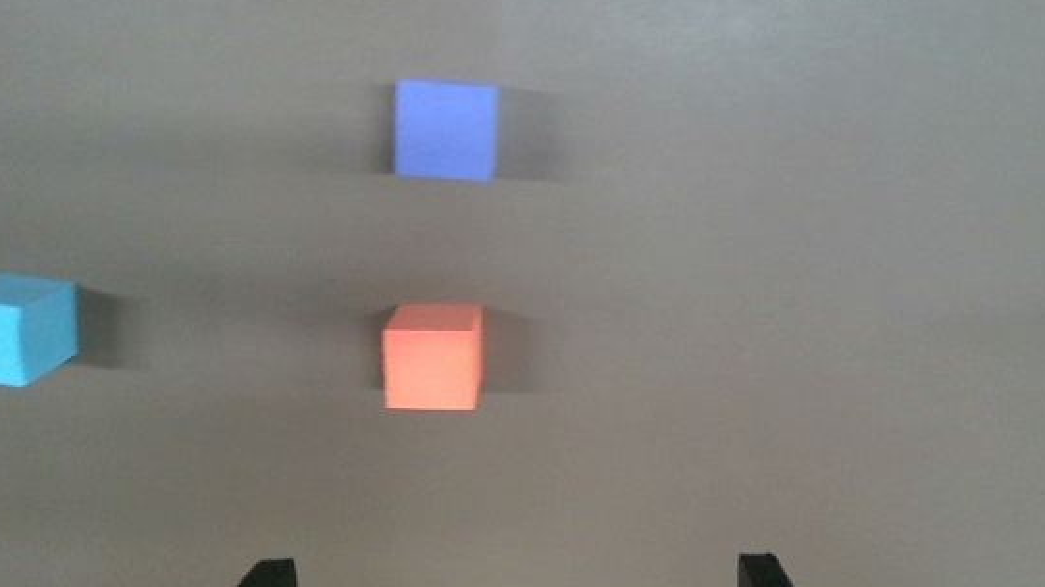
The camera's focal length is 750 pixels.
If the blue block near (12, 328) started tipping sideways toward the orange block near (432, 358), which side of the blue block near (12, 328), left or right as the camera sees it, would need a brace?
right
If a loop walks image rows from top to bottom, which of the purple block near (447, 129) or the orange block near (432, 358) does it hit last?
the orange block
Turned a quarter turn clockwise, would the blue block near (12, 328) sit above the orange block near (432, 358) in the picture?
yes
